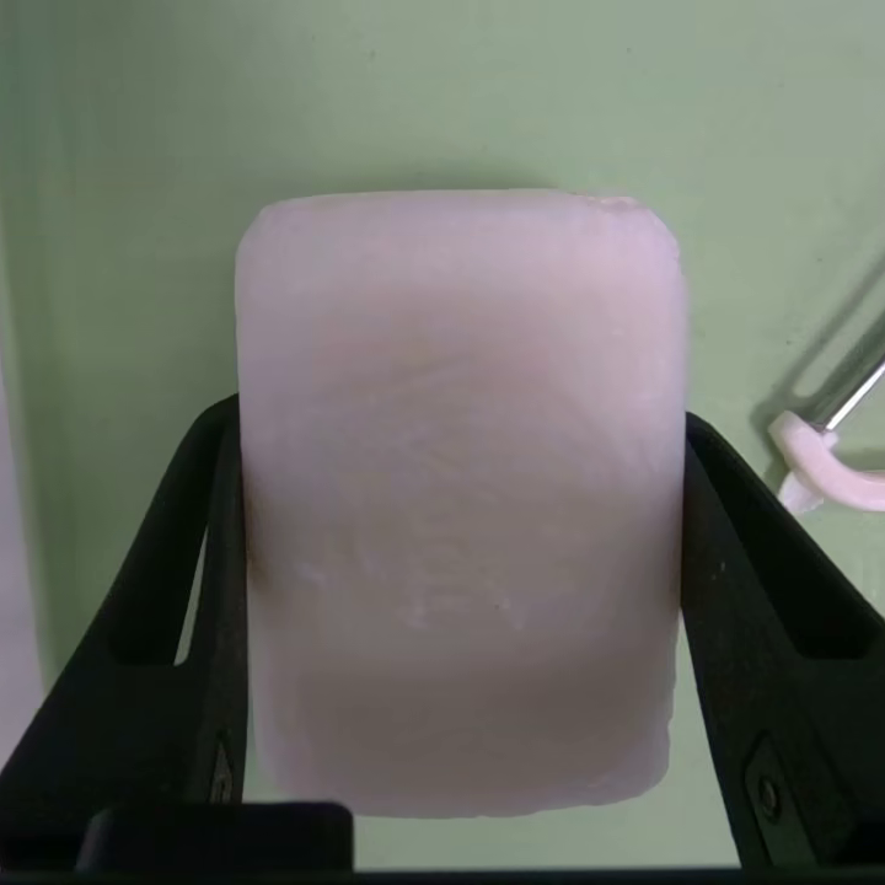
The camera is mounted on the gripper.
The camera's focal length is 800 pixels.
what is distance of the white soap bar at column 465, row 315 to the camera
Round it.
11cm
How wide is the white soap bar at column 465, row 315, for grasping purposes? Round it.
6cm
